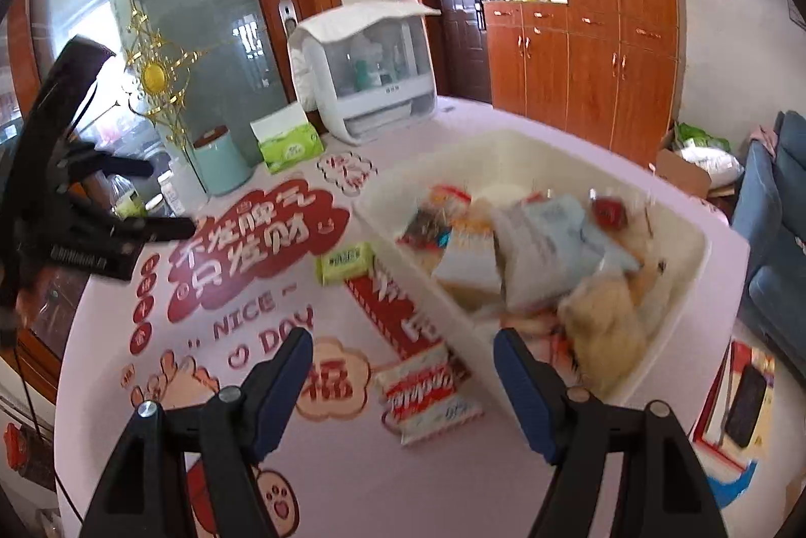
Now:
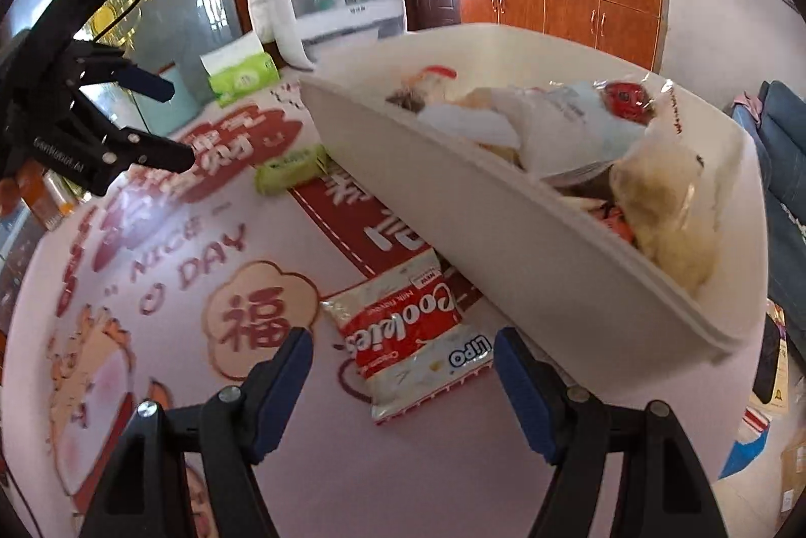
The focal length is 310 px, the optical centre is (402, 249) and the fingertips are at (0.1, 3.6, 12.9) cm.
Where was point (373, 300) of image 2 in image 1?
[405, 375]
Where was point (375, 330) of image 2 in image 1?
[405, 395]
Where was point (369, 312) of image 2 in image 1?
[402, 383]
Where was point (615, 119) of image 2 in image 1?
[586, 243]
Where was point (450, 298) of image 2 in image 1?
[451, 377]
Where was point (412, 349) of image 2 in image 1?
[426, 408]
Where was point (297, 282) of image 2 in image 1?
[354, 358]
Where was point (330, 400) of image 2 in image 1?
[375, 433]
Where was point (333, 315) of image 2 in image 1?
[380, 383]
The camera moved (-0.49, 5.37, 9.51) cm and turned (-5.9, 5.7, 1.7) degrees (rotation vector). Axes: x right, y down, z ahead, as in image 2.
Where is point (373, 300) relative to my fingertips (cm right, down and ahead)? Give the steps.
Match in image 1: (405, 375)
Lens distortion: too large to triangulate
Depth by eye: about 15.0 cm
Right of the camera = (x - centre x) * depth / focal length = (373 - 402) * 15.0 / 310 = -1.4 cm
Down from the camera = (y - centre y) * depth / focal length = (300 - 249) * 15.0 / 310 = 2.5 cm
Offset = (right, down, depth) - fingertips = (-1.4, 2.5, 15.0) - (0.1, 3.6, 12.9) = (-1.5, -1.1, 2.1) cm
Between the fingers? no
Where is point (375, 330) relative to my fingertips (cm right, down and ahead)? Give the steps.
Match in image 1: (405, 395)
Lens distortion: too large to triangulate
Depth by eye: about 13.8 cm
Right of the camera = (x - centre x) * depth / focal length = (375 - 402) * 13.8 / 310 = -1.2 cm
Down from the camera = (y - centre y) * depth / focal length = (330 - 249) * 13.8 / 310 = 3.6 cm
Offset = (right, down, depth) - fingertips = (-1.2, 3.6, 13.8) - (0.1, 3.6, 12.9) = (-1.3, 0.0, 0.9) cm
Between the fingers? maybe
